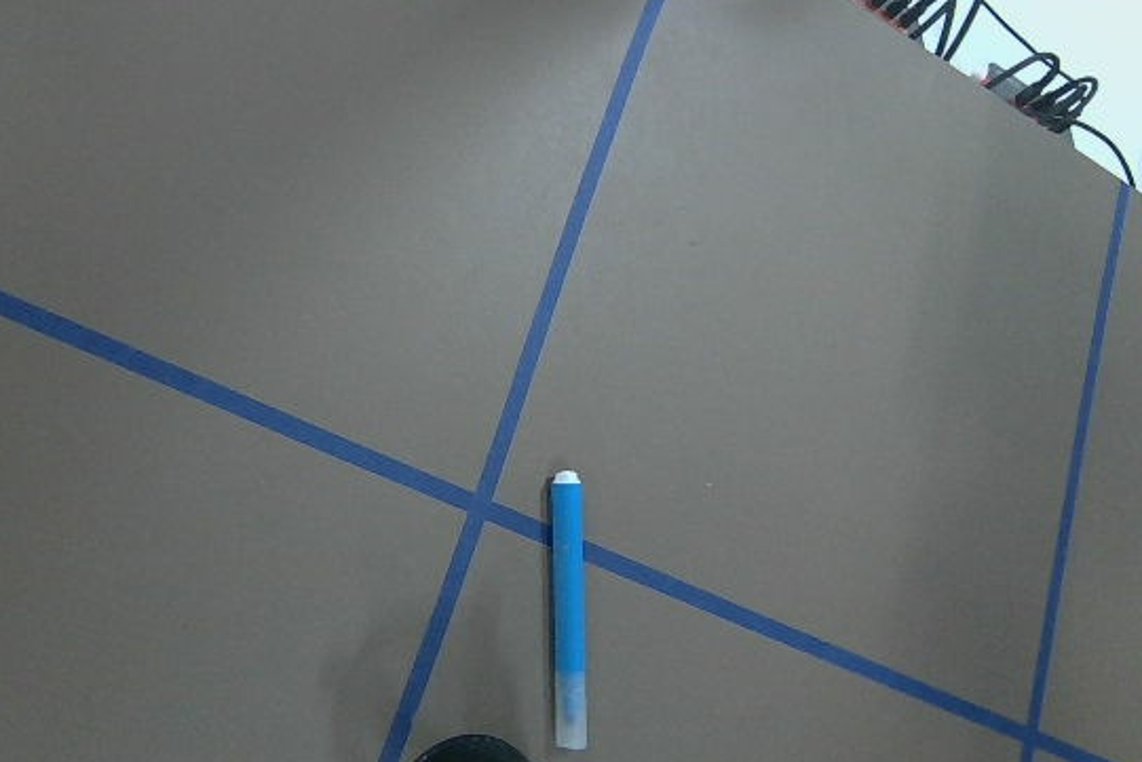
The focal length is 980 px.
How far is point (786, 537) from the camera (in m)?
0.565
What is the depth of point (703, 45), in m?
0.603
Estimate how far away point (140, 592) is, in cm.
43.4
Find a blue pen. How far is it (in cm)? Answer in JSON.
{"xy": [566, 492], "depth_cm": 50.6}
